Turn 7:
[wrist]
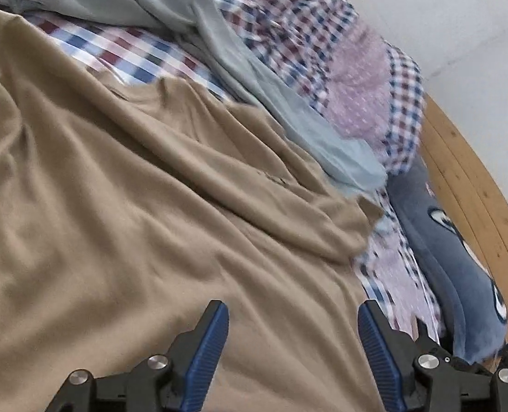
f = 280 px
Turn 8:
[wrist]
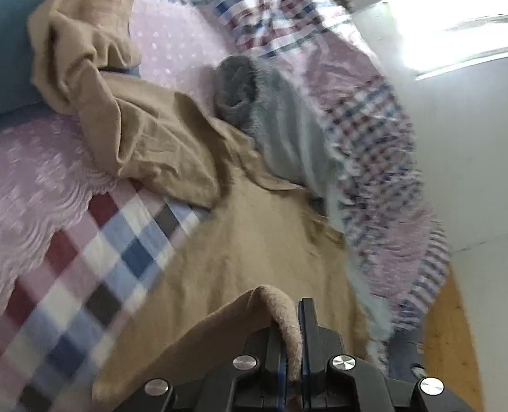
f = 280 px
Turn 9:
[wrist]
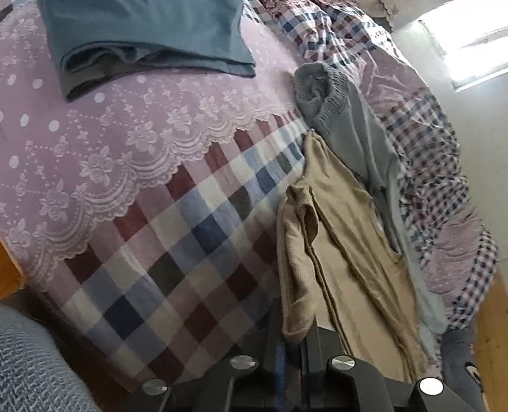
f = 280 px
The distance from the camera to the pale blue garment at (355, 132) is 57 centimetres.
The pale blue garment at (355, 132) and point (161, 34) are 48 centimetres apart.
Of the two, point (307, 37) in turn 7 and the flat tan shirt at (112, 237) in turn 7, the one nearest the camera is the flat tan shirt at (112, 237) in turn 7.
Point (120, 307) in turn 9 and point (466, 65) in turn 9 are 174 centimetres apart.
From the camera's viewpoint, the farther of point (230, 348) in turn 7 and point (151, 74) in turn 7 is point (151, 74) in turn 7.
